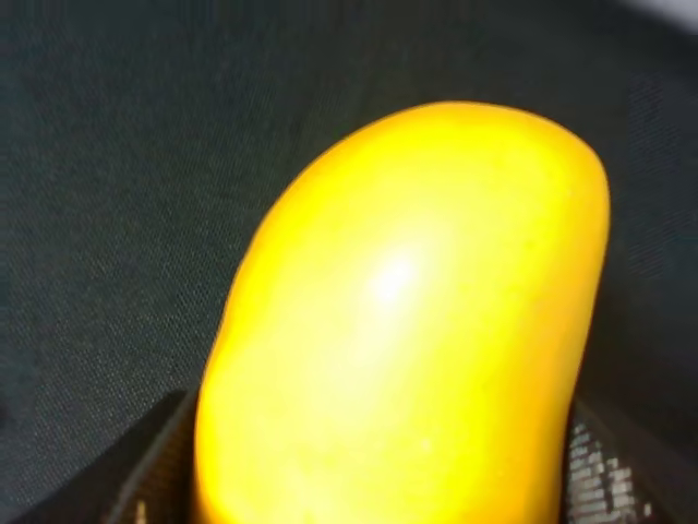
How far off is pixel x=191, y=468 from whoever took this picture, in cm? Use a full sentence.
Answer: Relative to the camera, pixel x=191, y=468 sits at a depth of 10.6 cm.
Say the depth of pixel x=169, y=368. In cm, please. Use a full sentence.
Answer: Seen from the camera, pixel x=169, y=368 lies at a depth of 28.1 cm.
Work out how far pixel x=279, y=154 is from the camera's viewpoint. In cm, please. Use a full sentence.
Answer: The image puts pixel x=279, y=154 at a depth of 27.5 cm.
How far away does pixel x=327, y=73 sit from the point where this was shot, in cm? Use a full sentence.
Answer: Pixel x=327, y=73 has a depth from the camera of 27.2 cm.
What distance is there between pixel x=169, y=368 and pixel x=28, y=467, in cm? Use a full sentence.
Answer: The Euclidean distance from pixel x=169, y=368 to pixel x=28, y=467 measures 7.2 cm.
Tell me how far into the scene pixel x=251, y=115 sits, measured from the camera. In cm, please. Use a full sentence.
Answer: From the look of it, pixel x=251, y=115 is 27.2 cm from the camera.
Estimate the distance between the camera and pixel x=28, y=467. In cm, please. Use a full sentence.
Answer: Seen from the camera, pixel x=28, y=467 lies at a depth of 28.2 cm.
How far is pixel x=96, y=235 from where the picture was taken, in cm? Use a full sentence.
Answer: Seen from the camera, pixel x=96, y=235 lies at a depth of 27.4 cm.
